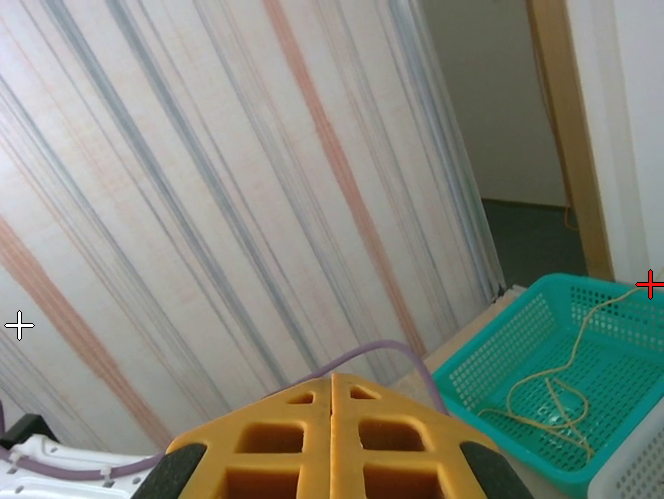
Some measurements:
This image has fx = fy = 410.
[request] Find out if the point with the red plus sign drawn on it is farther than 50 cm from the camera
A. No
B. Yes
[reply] B
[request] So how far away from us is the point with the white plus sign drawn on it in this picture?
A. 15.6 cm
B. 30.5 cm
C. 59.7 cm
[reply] C
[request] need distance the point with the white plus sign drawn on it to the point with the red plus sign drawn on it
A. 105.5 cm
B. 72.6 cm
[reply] A
